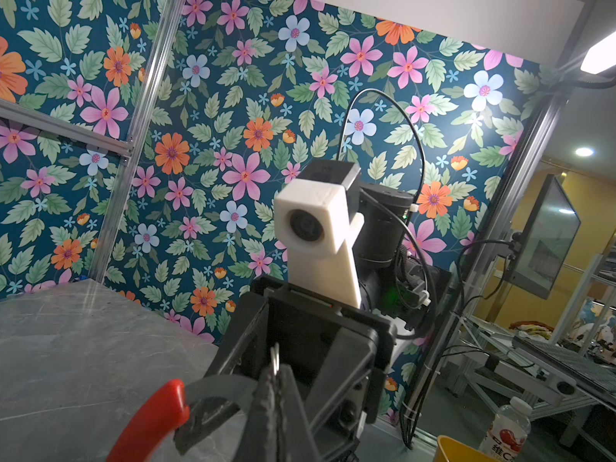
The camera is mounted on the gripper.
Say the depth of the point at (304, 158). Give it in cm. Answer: 72.7 centimeters from the camera.
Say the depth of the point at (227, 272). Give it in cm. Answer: 76.1 centimeters from the camera.
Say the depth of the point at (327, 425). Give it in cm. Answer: 6.7 centimeters from the camera.
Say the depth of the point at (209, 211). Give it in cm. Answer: 75.6 centimeters from the camera.
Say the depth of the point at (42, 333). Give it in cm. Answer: 47.8 centimeters from the camera.
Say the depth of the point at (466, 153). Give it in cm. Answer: 69.8 centimeters from the camera.
